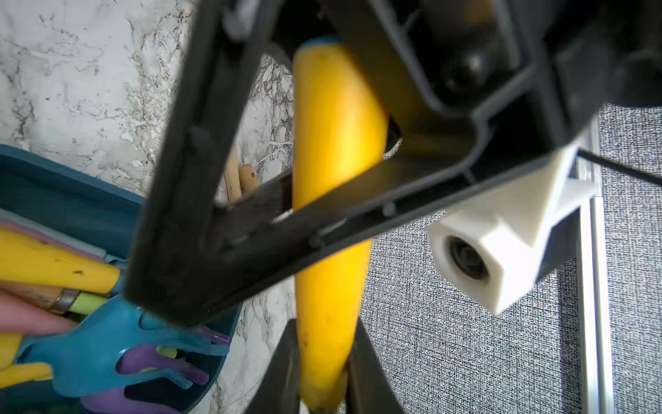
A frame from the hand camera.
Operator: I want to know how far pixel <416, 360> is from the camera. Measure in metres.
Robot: I'd say 0.563 metres.
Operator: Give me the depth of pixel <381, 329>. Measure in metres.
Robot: Roughly 0.613 metres.
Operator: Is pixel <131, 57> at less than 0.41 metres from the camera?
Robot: yes
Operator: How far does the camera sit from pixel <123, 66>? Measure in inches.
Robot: The camera is 9.1 inches from pixel <123, 66>.
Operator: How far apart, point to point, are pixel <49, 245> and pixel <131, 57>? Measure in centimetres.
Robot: Approximately 19.0 centimetres.
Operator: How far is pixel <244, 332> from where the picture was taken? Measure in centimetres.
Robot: 35.4 centimetres, roughly.
